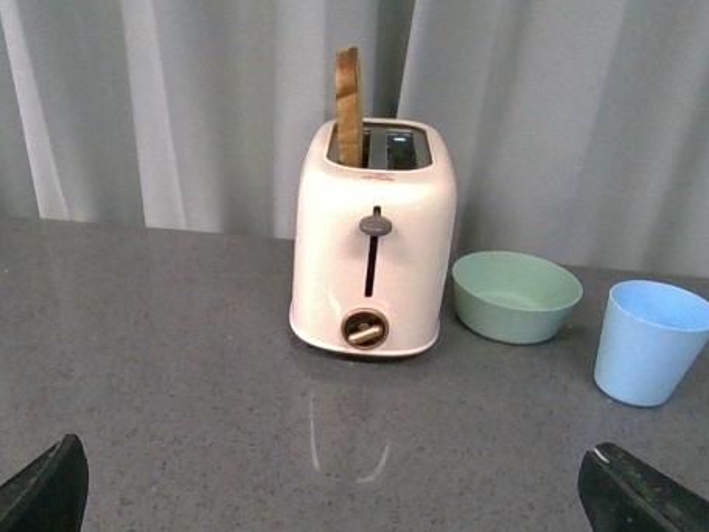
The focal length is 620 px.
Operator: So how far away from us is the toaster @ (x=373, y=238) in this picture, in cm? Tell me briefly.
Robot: The distance from the camera to the toaster @ (x=373, y=238) is 47.0 centimetres.
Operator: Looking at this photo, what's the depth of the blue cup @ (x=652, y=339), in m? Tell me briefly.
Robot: From the lens, the blue cup @ (x=652, y=339) is about 0.465 metres away.
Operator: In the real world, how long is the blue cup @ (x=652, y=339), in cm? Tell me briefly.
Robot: Measured along its longest side, the blue cup @ (x=652, y=339) is about 10.6 centimetres.
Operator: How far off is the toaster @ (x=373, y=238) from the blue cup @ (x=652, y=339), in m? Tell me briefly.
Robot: The 3D distance between the blue cup @ (x=652, y=339) and the toaster @ (x=373, y=238) comes to 0.224 metres.
